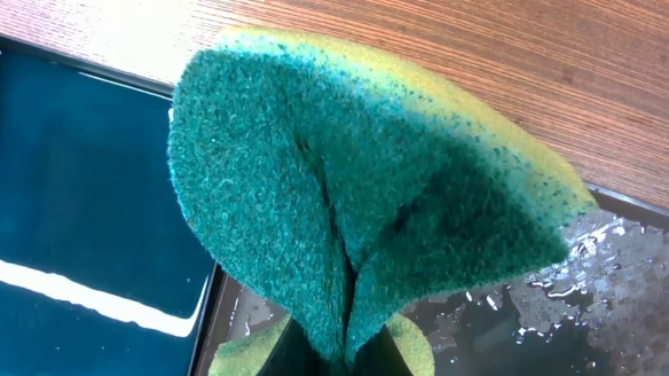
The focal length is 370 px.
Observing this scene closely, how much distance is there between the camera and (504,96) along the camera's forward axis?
26.1 cm

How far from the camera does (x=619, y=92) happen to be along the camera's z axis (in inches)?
10.42

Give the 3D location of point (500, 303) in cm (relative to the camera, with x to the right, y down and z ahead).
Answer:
(12.7, 8.8, 28.3)

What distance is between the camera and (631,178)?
0.276 m

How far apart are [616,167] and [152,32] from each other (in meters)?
0.343

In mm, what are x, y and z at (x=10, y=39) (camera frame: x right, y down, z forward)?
(-205, -94, 235)

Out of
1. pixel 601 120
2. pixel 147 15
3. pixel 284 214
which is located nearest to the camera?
pixel 284 214

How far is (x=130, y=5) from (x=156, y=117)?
2.88 inches

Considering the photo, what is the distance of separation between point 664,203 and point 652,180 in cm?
2.2

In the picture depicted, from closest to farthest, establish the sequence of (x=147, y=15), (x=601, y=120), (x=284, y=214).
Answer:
(x=284, y=214)
(x=147, y=15)
(x=601, y=120)

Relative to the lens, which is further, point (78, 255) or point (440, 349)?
point (440, 349)

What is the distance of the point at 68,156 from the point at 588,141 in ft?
1.200

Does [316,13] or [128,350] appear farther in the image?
[128,350]

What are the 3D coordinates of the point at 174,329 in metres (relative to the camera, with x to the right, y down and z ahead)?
(-0.117, 0.103, 0.272)

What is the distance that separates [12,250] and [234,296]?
154mm

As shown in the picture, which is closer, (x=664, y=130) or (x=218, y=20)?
(x=218, y=20)

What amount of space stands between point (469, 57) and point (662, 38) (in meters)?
0.142

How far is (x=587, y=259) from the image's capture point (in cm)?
28.1

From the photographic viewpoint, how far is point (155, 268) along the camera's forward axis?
0.263 metres

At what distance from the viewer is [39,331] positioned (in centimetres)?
26.6

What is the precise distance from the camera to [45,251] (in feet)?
0.844

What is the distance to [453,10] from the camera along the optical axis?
250 mm

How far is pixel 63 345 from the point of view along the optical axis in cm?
26.9
